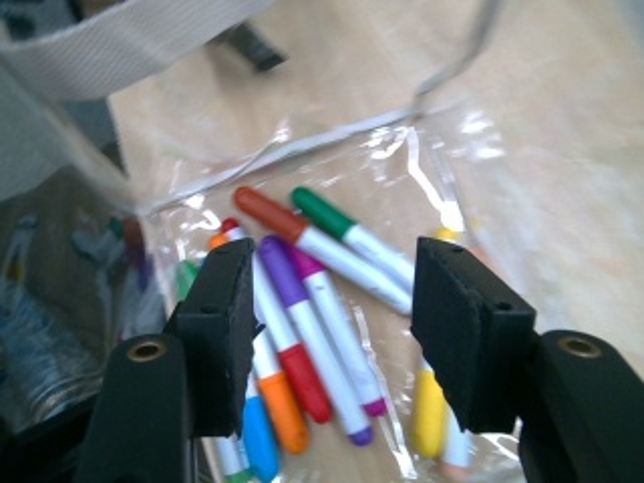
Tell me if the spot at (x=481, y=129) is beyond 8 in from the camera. yes
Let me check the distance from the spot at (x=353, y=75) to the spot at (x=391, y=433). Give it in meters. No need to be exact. The distance is about 0.24 m.
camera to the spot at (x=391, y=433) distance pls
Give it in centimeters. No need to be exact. 26 cm or so.
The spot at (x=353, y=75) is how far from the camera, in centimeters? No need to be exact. It's about 32 cm away.
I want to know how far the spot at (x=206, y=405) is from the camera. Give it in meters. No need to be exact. About 0.07 m.
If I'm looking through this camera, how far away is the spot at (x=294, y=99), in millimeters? 313 mm from the camera.
